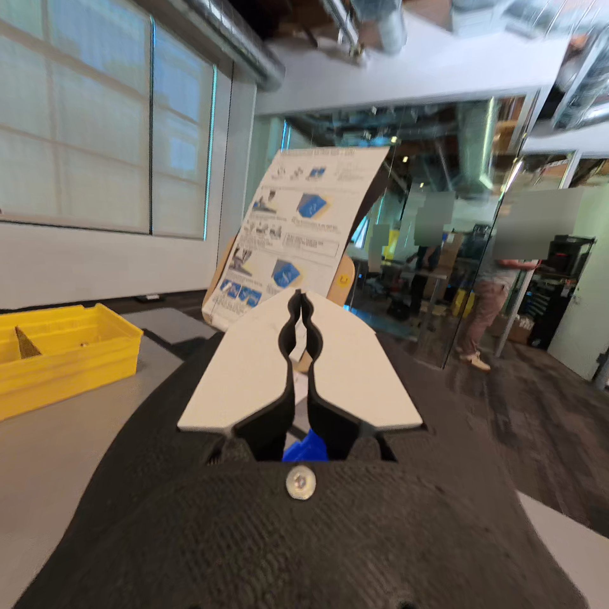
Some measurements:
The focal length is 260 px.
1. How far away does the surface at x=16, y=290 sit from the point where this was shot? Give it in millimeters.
2174 mm
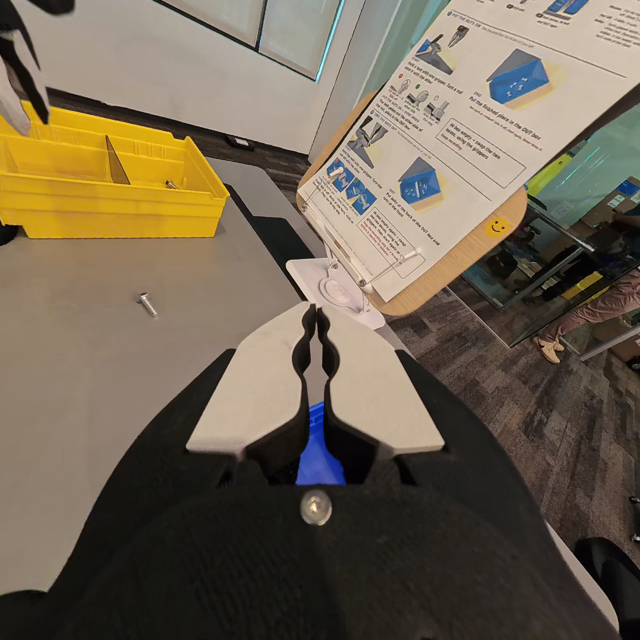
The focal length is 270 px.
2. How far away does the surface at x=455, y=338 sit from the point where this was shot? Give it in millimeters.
2126 mm
